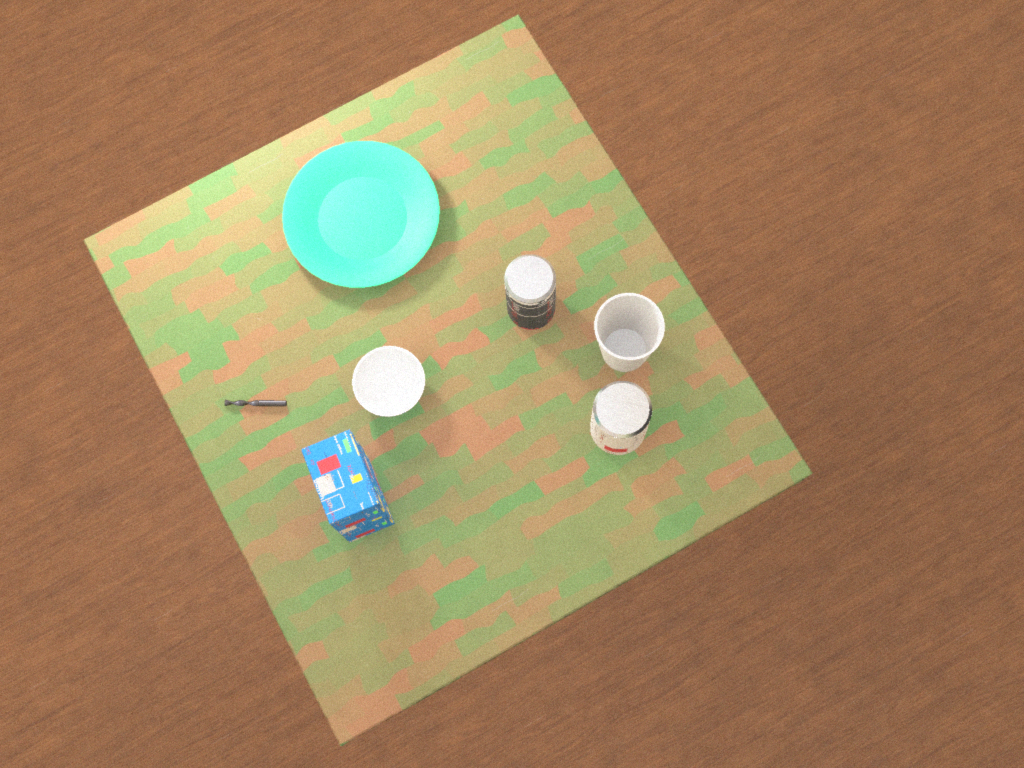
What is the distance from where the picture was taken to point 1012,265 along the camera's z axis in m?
2.695

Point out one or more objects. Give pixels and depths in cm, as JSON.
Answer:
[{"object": "plate", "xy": [360, 214], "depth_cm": 177.9}, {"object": "bowl", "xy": [388, 381], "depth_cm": 171.6}]

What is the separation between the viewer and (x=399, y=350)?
5.570ft

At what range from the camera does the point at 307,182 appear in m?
1.781

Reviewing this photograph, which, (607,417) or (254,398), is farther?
(254,398)

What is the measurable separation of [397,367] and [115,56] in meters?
1.552

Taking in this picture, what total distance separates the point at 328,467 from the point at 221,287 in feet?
1.237

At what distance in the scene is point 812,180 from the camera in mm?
2757

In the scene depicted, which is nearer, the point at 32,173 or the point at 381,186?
the point at 381,186

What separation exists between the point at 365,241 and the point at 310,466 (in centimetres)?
38.4

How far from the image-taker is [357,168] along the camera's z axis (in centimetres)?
179.3

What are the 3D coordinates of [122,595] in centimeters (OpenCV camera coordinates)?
(-78.3, 42.5, 256.5)

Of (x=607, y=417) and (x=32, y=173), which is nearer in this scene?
(x=607, y=417)

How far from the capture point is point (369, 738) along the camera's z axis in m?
2.481

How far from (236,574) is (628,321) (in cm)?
121.4

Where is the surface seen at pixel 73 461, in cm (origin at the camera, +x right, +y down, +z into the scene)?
(-90.7, 16.0, 263.9)

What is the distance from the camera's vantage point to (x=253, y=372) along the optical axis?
5.670 ft

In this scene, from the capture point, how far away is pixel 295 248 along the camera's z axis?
1.751m
